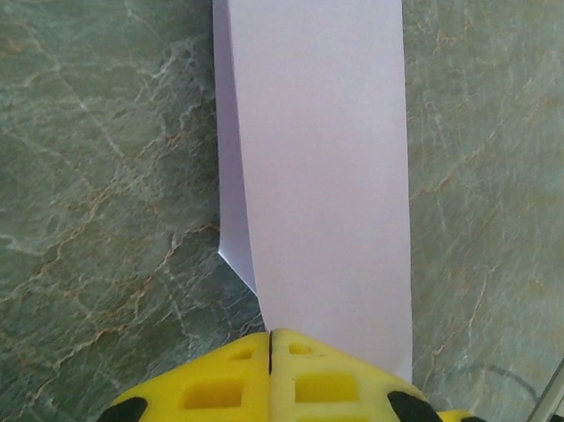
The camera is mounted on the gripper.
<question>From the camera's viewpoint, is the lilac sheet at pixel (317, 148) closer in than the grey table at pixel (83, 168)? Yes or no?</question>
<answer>No.</answer>
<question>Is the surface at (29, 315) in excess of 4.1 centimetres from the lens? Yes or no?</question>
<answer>Yes.</answer>
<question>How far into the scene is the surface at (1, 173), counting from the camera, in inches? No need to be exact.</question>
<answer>The camera is 3 inches from the surface at (1, 173).</answer>
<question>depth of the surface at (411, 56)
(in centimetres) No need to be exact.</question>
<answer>It's roughly 17 centimetres from the lens.</answer>
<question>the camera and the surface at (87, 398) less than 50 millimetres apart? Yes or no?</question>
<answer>No.</answer>
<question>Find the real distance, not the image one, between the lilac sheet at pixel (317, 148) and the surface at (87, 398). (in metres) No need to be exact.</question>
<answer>About 0.10 metres, straight-line.</answer>
